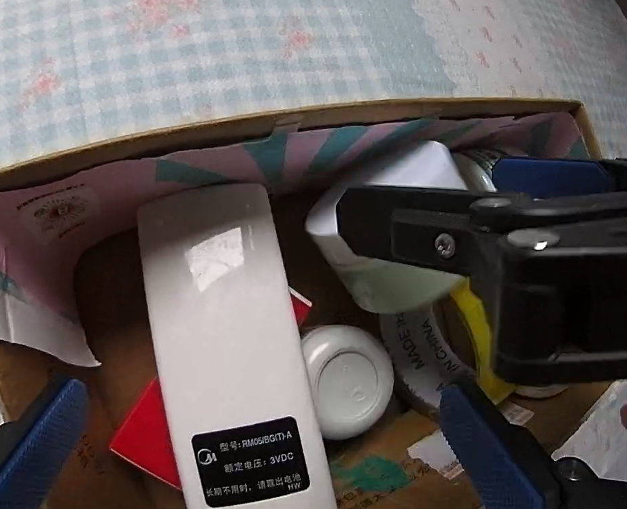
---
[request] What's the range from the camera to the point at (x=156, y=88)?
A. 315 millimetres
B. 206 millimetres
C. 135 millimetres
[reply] B.
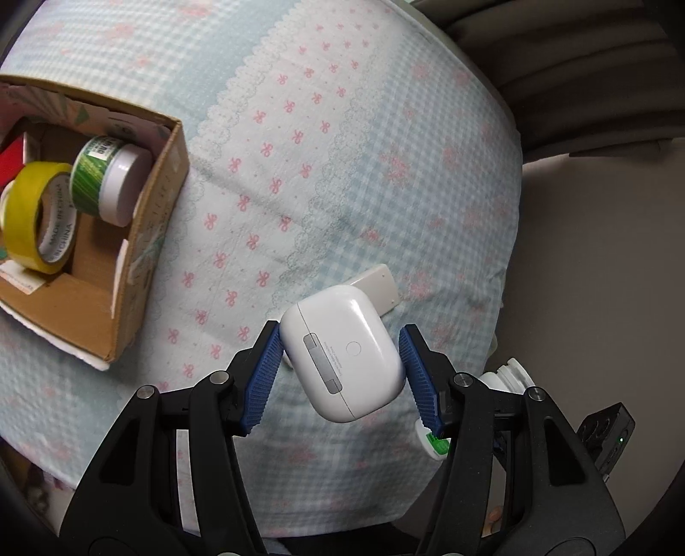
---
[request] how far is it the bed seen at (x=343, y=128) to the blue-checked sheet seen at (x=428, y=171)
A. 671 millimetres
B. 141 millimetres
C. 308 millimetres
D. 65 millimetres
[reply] B.
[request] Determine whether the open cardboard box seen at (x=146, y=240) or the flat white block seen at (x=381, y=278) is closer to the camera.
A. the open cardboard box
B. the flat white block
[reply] A.
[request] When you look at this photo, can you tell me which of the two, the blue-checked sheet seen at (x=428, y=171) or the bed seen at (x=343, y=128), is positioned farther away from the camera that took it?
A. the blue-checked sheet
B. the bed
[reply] A.
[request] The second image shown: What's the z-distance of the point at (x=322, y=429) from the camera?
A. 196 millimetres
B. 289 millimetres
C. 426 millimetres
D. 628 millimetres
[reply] B.
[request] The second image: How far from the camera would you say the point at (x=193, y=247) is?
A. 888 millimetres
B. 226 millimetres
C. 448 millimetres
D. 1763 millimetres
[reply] B.
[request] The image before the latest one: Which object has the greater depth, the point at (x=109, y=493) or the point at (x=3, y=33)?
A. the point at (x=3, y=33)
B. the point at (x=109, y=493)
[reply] A.
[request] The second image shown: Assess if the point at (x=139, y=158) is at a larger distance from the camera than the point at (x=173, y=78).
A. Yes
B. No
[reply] B.
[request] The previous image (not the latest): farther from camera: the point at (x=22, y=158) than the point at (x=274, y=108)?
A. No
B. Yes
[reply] A.
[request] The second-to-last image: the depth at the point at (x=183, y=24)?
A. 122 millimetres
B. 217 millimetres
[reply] B.
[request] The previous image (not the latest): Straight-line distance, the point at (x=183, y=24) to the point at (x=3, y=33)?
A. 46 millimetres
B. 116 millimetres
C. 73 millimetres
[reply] B.
